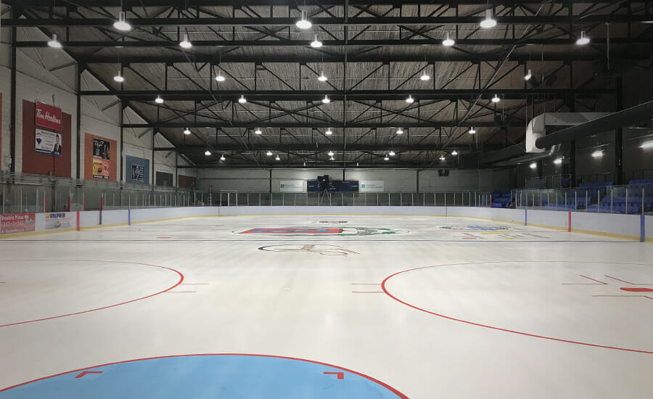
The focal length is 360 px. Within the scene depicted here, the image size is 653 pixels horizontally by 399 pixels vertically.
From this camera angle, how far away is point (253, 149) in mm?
34562

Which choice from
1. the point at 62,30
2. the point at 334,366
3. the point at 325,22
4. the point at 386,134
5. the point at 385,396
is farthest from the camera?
the point at 386,134

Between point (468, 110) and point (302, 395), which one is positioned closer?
point (302, 395)

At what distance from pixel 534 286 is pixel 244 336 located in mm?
4998

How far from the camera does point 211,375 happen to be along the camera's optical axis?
290cm

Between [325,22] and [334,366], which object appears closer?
[334,366]

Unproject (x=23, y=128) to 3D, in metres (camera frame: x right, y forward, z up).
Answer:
(-16.56, 19.55, 3.91)

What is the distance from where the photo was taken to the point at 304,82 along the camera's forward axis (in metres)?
24.0

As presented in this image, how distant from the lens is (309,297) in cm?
536

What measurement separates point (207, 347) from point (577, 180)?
114 feet

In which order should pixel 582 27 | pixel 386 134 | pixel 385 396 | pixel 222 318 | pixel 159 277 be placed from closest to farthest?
pixel 385 396, pixel 222 318, pixel 159 277, pixel 582 27, pixel 386 134

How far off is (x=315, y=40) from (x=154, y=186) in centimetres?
2619

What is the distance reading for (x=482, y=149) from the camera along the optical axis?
118 feet

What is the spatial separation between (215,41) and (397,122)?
56.5 feet

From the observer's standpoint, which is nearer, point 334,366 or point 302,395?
point 302,395

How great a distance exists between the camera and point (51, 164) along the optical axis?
71.0 feet

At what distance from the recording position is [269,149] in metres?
33.7

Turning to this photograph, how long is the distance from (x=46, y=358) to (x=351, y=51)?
1990cm

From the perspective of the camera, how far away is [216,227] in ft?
66.5

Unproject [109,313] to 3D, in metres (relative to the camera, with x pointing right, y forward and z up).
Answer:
(-2.79, 4.59, -1.47)

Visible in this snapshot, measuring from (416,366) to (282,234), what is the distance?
510 inches

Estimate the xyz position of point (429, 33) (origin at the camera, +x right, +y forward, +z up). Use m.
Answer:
(5.27, 18.34, 8.54)

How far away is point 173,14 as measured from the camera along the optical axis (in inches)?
731
